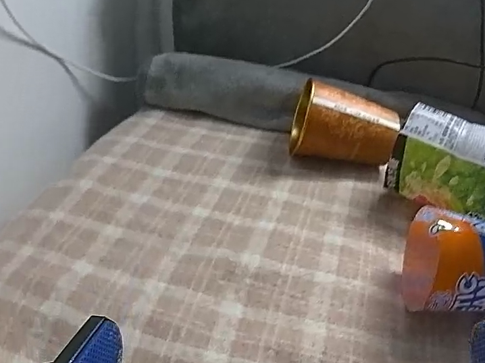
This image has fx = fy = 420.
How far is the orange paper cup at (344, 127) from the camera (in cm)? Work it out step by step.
True span ≈ 5.7 cm
Endpoints: (333, 159), (356, 95)
Span in pixels = √((356 − 333)² + (159 − 95)²) = 68 px
Distance from the camera = focal length × true span ÷ span in pixels = 420 × 5.7 ÷ 68 = 35.2 cm
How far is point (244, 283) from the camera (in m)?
0.243
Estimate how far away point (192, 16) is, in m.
0.406
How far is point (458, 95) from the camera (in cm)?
40.0
